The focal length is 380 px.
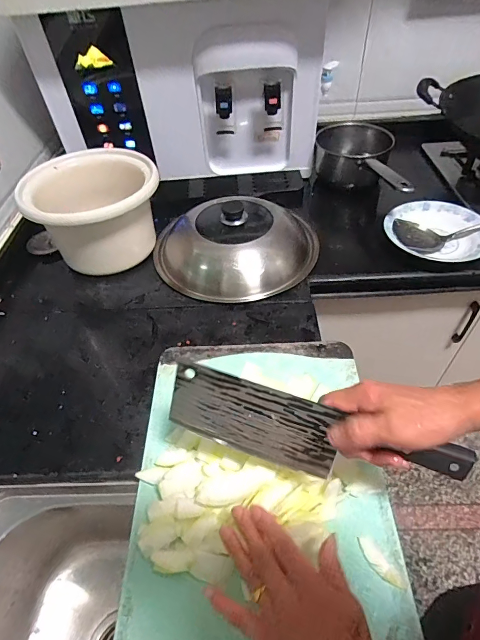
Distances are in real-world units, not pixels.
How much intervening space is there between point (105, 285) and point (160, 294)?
0.373 feet

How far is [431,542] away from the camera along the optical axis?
1086mm

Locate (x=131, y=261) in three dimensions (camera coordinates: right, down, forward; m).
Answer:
(-0.209, -0.113, 0.734)

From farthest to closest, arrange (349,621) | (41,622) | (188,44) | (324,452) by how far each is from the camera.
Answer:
(188,44)
(41,622)
(324,452)
(349,621)

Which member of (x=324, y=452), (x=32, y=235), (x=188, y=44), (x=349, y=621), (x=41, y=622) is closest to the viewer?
(x=349, y=621)

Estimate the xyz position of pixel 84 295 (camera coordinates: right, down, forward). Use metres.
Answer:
(-0.288, -0.046, 0.706)

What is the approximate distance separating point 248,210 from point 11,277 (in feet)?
1.572

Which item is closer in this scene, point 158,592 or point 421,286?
point 158,592

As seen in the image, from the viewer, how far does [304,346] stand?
590mm

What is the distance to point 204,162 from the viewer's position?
0.897 meters

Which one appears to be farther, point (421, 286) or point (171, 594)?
point (421, 286)

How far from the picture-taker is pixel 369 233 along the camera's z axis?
0.918 metres

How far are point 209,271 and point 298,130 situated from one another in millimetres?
420

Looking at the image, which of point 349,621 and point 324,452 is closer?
point 349,621

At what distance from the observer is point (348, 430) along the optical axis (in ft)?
1.085

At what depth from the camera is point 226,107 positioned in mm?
758

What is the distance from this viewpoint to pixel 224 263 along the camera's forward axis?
2.277ft

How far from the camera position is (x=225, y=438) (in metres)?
0.403

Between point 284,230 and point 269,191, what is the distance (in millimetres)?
174

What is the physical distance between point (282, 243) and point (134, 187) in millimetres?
304

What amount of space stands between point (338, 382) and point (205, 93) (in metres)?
0.643

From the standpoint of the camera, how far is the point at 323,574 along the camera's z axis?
1.100 feet

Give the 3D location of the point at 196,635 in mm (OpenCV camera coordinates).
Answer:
(-42, 309, 371)
